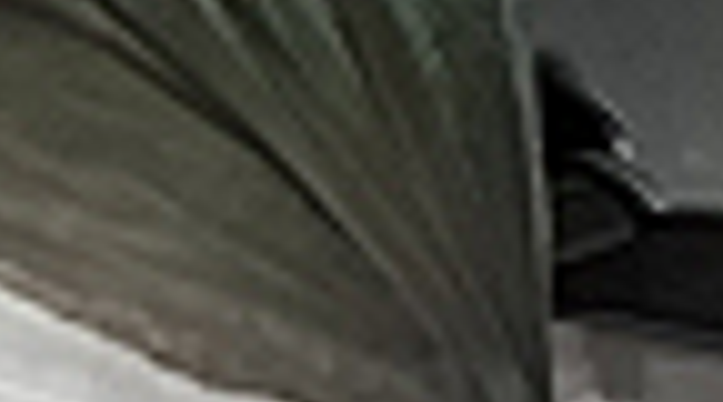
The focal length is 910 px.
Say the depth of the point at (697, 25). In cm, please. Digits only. 59.0
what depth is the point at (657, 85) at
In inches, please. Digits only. 22.6
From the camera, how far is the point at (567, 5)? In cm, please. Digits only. 54.1
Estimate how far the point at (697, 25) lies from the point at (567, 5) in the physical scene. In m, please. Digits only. 0.100
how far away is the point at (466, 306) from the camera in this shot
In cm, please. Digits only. 16.5
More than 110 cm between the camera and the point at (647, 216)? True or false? false
